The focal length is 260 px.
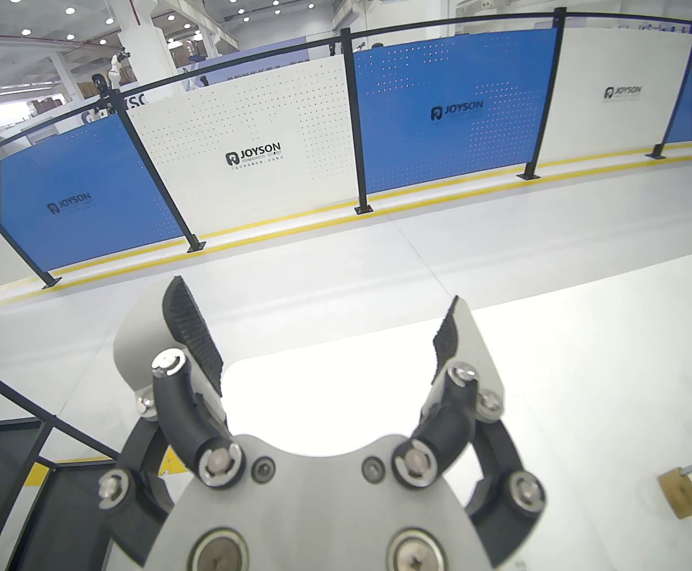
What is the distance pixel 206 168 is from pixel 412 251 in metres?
1.576

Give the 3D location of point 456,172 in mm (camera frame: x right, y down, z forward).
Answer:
(1055, -948, 2075)

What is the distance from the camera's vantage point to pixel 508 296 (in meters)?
1.239

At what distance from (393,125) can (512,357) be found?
1.922 m

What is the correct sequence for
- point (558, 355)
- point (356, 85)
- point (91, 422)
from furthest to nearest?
point (356, 85) > point (91, 422) > point (558, 355)

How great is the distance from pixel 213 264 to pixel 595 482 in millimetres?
2106

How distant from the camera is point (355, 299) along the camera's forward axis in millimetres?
1428

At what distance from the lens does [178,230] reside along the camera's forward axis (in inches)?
84.99

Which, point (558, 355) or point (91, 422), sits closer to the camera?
point (558, 355)

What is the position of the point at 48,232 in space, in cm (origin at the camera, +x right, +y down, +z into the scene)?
(-232.0, -47.0, 198.4)

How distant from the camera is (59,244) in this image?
2059 millimetres

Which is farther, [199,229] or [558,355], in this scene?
[199,229]

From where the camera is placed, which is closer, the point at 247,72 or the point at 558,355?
the point at 558,355

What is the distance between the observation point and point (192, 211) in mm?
2052

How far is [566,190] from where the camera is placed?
1.830 metres

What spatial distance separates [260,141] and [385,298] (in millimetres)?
1396

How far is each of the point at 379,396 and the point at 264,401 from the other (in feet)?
0.589

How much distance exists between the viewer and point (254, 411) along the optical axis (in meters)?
0.398

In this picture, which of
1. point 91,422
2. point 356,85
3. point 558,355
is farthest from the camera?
point 356,85

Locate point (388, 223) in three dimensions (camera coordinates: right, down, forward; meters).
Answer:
(0.456, -0.489, 1.921)

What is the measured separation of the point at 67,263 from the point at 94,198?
0.752m

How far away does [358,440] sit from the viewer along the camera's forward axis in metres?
0.338

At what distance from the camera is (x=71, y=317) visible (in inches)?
71.65
